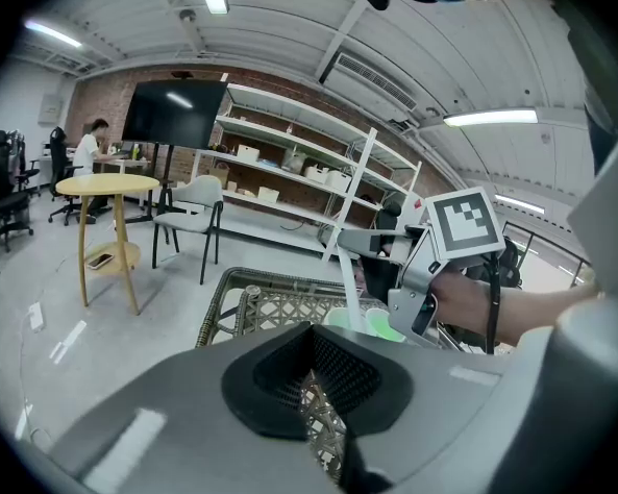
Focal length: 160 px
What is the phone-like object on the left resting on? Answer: The round table's lower shelf
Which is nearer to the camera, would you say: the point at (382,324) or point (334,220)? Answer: the point at (382,324)
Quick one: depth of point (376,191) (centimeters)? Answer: about 266 cm
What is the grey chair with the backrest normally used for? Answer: It is used for sitting on.
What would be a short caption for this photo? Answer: Gripper view of a workshop office
